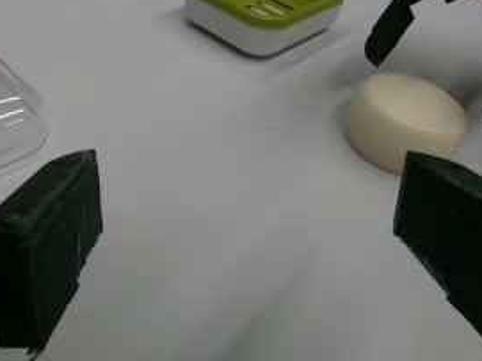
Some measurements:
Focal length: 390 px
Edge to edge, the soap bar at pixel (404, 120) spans 6 cm.
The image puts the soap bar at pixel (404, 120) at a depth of 22 cm.
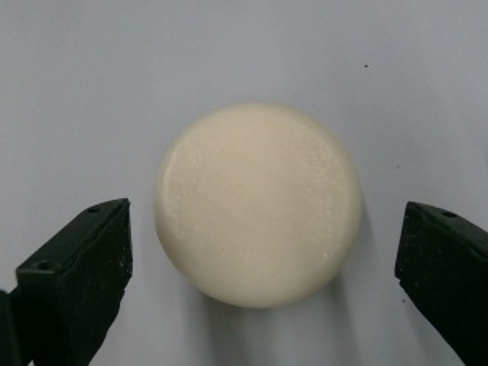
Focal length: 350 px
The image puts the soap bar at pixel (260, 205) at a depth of 10 cm.
